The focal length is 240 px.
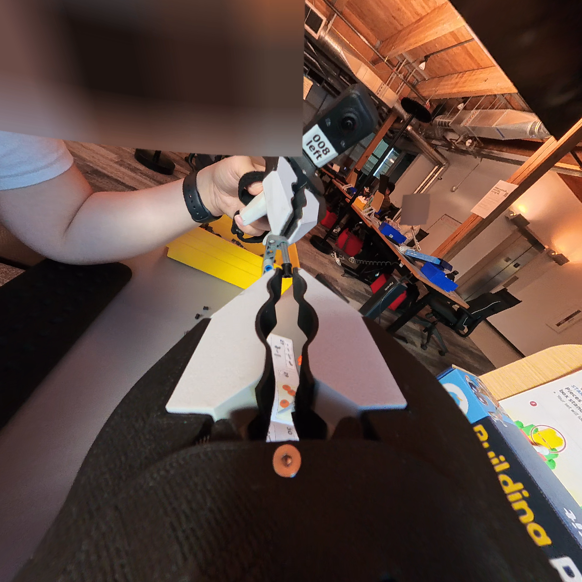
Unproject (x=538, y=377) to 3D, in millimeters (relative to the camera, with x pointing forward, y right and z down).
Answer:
(339, 344, 121)

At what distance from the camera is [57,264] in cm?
34.6

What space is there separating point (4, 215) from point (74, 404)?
9.77 inches

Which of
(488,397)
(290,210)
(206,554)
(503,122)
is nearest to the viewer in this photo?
(206,554)

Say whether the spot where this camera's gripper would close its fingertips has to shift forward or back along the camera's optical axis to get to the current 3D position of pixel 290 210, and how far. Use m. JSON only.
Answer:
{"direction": "forward", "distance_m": 0.037}

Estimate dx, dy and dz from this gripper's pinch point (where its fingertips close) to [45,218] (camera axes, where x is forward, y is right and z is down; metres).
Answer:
(0.154, -0.307, -0.078)

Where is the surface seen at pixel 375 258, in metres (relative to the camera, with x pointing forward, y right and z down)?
(3.295, 1.143, -0.444)

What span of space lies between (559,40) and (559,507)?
11.809ft

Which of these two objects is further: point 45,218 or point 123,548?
point 45,218

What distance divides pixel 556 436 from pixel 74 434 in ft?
1.787

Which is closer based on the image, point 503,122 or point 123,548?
point 123,548

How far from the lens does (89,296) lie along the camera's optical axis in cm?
33.9

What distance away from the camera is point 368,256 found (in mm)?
3557

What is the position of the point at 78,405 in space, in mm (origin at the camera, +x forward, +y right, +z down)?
(264, -229, 123)

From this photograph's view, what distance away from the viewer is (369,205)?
12.163 feet

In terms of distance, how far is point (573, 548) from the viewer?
7.15 inches

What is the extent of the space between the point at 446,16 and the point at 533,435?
5.220m

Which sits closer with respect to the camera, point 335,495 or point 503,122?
point 335,495

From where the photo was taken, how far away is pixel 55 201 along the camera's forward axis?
30.6 centimetres

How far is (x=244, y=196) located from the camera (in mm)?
239

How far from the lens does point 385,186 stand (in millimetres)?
3314

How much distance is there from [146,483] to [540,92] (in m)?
3.752

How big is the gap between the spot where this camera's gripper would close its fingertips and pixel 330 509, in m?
0.122

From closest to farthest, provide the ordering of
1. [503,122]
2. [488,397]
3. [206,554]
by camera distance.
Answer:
1. [206,554]
2. [488,397]
3. [503,122]

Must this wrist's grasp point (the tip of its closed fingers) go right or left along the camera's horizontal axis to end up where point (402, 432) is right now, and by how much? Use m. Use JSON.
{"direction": "right", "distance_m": 0.028}

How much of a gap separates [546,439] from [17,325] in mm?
633

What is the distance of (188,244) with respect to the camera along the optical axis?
1.631 ft
